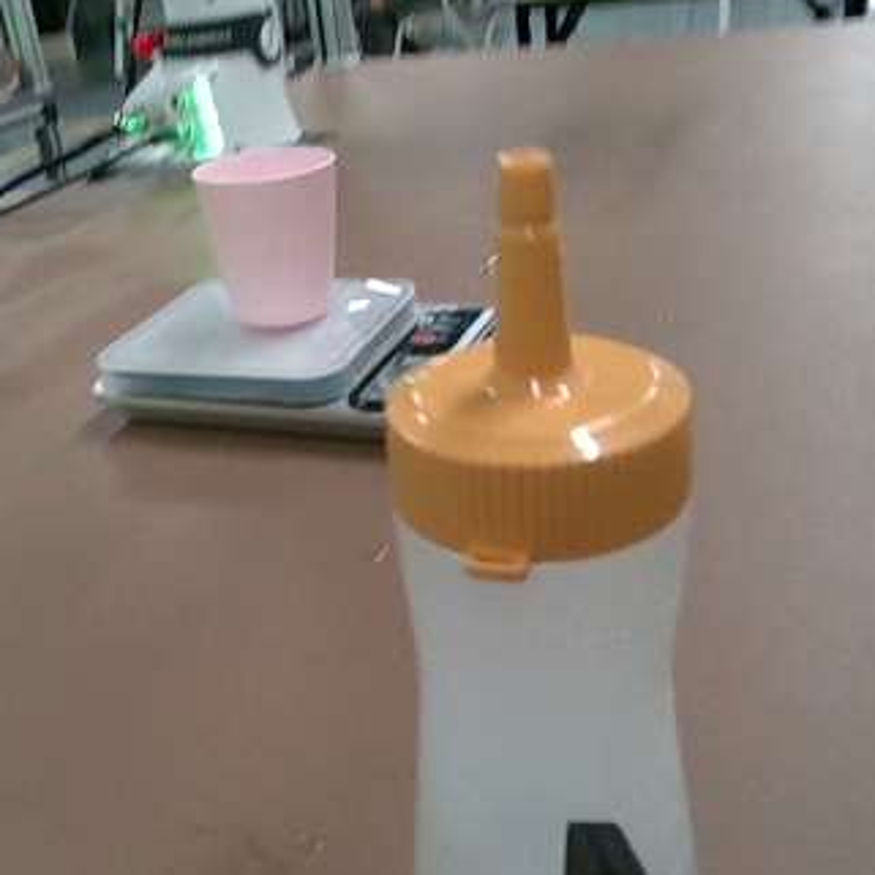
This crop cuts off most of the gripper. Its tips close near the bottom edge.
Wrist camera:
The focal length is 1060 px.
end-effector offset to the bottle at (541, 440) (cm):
4.3 right, 6.2 up and 0.8 forward
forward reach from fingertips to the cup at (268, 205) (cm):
38.4
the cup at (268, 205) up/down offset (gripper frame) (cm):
14.2 up
